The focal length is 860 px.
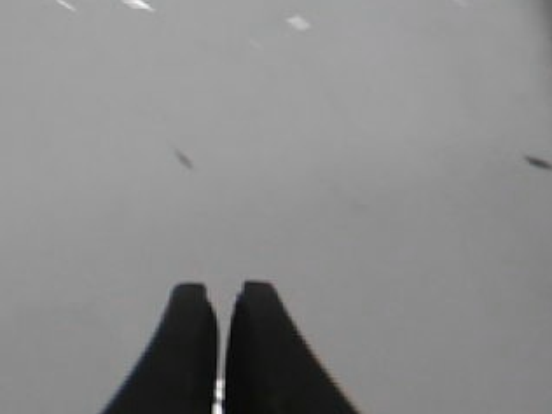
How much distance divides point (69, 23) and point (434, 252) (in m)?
0.100

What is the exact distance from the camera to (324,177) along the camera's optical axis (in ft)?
0.662

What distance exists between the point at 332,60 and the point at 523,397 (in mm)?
88

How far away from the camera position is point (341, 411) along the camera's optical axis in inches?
3.40

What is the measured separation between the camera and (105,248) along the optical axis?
185mm

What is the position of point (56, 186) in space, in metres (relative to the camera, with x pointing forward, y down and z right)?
(0.184, -0.004, -0.047)

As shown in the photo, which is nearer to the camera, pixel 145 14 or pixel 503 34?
pixel 145 14

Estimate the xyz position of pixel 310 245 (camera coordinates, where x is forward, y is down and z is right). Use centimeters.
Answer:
(19.8, 0.9, 0.8)

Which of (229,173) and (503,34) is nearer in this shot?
(229,173)

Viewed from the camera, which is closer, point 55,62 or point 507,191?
point 55,62

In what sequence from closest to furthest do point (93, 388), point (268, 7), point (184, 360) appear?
point (184, 360)
point (93, 388)
point (268, 7)

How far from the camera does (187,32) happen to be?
19.7 cm

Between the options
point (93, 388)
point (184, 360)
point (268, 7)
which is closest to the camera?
point (184, 360)

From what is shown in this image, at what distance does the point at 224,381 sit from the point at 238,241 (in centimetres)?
8.4

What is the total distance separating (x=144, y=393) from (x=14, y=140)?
0.111 metres

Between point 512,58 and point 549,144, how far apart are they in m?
0.023

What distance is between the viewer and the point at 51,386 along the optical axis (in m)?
0.179

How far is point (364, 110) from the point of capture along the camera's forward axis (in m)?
0.207

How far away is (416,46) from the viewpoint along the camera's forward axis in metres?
0.214

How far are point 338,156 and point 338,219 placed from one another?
1.5 cm

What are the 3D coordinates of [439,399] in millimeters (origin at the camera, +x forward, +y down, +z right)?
(202, 42, 36)

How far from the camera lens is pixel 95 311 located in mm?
183

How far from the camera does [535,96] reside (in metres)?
0.222
